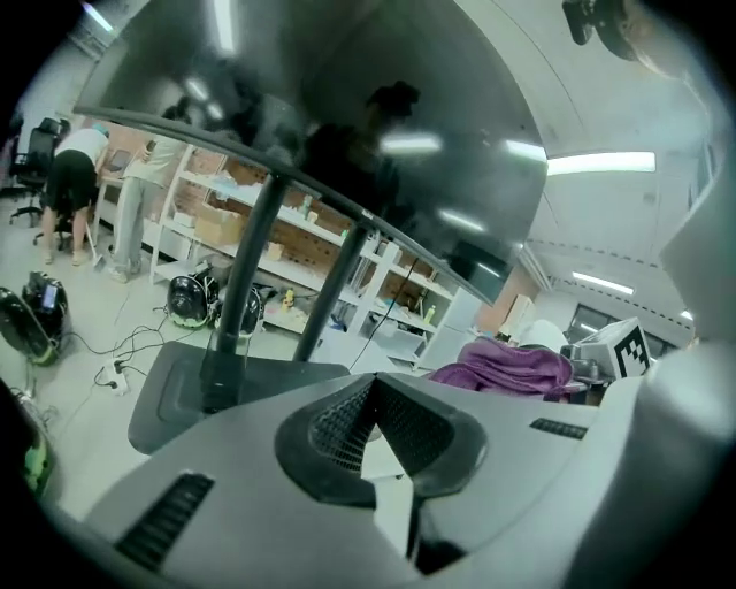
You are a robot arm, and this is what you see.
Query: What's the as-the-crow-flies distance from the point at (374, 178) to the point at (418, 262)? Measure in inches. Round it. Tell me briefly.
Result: The vector from the point at (374, 178) to the point at (418, 262) has a length of 85in.
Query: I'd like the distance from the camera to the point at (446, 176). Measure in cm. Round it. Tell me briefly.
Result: The z-distance from the camera to the point at (446, 176) is 30cm.
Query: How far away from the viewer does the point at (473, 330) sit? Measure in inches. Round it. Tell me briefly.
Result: From where the picture was taken, the point at (473, 330) is about 88in away.
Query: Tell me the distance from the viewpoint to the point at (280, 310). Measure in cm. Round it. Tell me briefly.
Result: The distance between the lens and the point at (280, 310) is 166cm.
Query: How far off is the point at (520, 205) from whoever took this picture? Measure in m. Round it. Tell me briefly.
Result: The camera is separated from the point at (520, 205) by 0.40m.
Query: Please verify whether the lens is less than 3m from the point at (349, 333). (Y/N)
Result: Y
